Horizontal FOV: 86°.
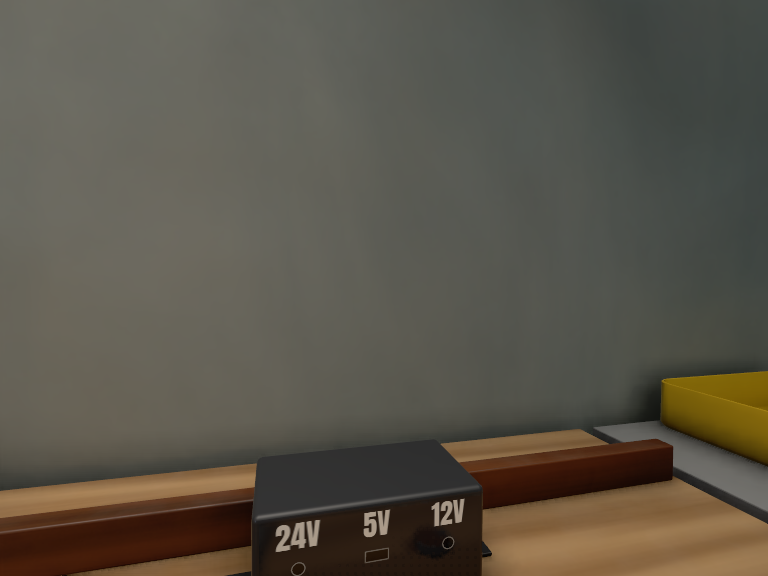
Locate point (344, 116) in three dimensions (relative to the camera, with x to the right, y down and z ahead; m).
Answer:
(-0.045, -0.195, 0.467)

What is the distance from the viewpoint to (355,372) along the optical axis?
480mm

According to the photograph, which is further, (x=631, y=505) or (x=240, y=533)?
(x=631, y=505)

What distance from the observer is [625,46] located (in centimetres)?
56.4

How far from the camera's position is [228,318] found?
0.44m

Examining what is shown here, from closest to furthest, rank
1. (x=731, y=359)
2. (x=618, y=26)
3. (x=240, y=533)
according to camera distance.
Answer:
(x=240, y=533) < (x=618, y=26) < (x=731, y=359)

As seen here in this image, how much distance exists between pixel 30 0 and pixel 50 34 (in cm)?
3.3

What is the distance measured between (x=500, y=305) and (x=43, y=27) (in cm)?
56.2

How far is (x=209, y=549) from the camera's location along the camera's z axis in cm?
29.2

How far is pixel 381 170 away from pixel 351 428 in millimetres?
304

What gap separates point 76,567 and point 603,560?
358mm

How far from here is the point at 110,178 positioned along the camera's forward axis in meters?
0.41

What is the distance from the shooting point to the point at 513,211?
52.7 cm

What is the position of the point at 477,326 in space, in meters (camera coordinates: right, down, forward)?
(0.118, 0.049, 0.519)

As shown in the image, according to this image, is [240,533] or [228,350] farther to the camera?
[228,350]

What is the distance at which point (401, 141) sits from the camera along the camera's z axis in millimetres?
485

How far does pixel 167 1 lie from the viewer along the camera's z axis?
1.369 ft

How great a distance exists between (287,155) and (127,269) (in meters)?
0.20

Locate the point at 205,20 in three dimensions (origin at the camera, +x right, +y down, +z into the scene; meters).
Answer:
(-0.186, -0.279, 0.427)

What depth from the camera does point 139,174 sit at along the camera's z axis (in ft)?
1.36

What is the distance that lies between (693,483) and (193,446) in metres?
0.52

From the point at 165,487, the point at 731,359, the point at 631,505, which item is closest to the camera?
the point at 631,505
